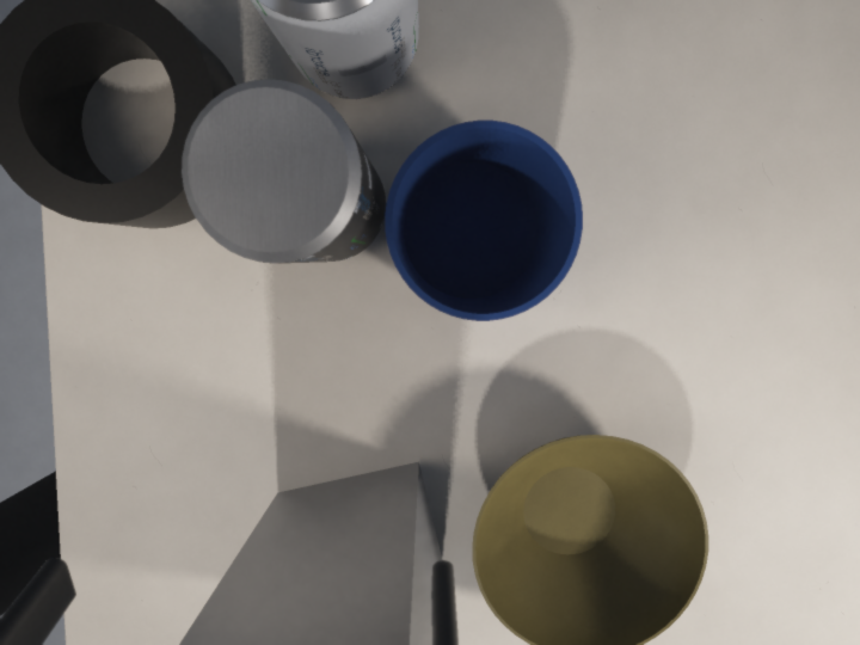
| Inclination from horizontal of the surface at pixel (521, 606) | 56 degrees |
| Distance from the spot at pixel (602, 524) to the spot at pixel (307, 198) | 269 millimeters |
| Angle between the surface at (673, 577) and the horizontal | 59 degrees |
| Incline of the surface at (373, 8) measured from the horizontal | 90 degrees |
